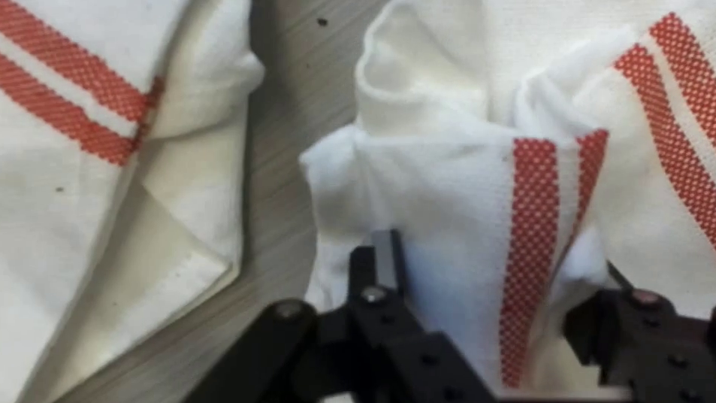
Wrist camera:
depth to pixel 37,371: 0.199 m
pixel 659,377 vs pixel 197,5 farther: pixel 197,5
lens-to-pixel 367,259 distance: 0.150 m
pixel 104,244 depth estimate: 0.176 m
distance from camera to pixel 403,225: 0.148 m
est. distance pixel 391,186 to pixel 197,5: 0.070 m
pixel 391,186 depth estimate: 0.145 m
